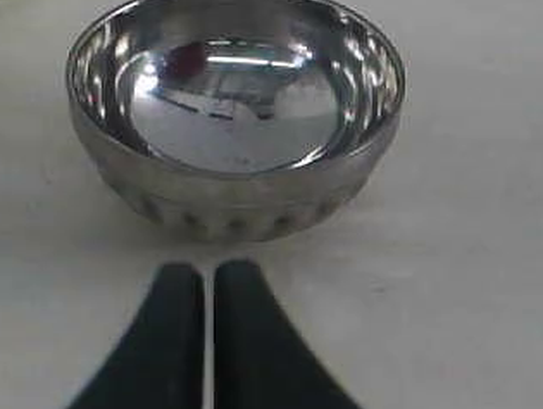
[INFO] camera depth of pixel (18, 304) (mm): 334
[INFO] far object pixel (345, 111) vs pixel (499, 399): pixel (345, 111)
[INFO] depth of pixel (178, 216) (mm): 314
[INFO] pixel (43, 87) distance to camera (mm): 437
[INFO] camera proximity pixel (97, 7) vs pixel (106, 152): pixel (106, 152)
